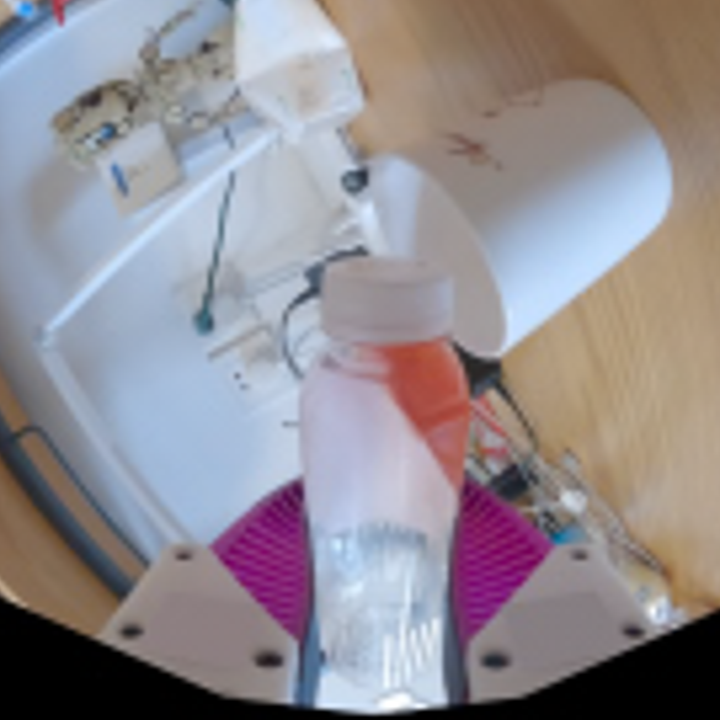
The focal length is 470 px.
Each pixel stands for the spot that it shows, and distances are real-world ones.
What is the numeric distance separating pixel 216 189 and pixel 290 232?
4.03 inches

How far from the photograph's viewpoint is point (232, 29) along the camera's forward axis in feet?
1.125

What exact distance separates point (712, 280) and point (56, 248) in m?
0.611

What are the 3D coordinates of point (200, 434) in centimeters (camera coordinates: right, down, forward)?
(-20.1, 9.9, 56.2)

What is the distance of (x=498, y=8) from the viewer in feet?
0.488

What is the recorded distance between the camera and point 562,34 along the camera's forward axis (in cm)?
13.1

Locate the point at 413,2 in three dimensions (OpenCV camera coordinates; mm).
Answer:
(27, -187, 192)

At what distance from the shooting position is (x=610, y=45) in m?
0.116

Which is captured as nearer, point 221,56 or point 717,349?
point 717,349

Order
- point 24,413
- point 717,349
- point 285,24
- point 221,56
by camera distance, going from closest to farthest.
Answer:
point 717,349 → point 285,24 → point 221,56 → point 24,413

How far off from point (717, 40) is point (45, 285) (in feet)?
2.076

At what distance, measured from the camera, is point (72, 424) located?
0.519 meters

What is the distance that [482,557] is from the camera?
10.6 centimetres

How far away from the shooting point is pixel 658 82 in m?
0.109

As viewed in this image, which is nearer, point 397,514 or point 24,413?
point 397,514

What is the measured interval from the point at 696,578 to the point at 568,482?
0.521 feet

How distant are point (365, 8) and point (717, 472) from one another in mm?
345

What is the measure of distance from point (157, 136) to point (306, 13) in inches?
9.10

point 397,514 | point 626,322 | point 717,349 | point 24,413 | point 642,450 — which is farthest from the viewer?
point 24,413

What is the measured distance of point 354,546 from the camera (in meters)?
0.117

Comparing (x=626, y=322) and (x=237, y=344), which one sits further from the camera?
(x=237, y=344)

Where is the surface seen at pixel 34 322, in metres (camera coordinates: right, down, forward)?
(-0.409, -0.030, 0.479)

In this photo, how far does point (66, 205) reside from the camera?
459mm
